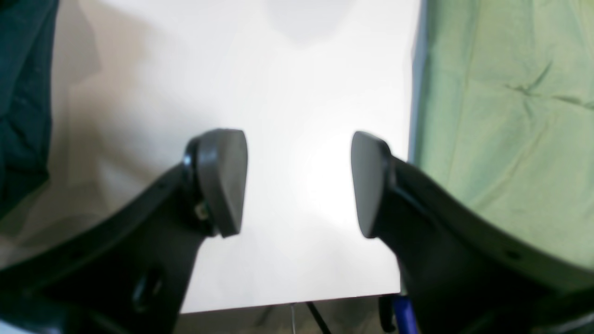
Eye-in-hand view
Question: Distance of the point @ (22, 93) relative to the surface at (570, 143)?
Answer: 53.2 centimetres.

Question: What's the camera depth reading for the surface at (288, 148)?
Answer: 20.5 centimetres.

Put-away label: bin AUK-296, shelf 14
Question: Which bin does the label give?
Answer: Bin AUK-296

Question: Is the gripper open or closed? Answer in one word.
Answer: Open

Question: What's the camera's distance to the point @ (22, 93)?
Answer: 15.3 centimetres.

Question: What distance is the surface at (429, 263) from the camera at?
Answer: 6.7 centimetres.

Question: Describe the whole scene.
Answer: Two dark gripper fingers reach over a white tabletop with nothing between them. A pale green cloth lies on the right, and some dark fabric is at the left edge. Past the near edge of the table, a few dark cables and something blue can be seen.

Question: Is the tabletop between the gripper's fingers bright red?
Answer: No, it's white.

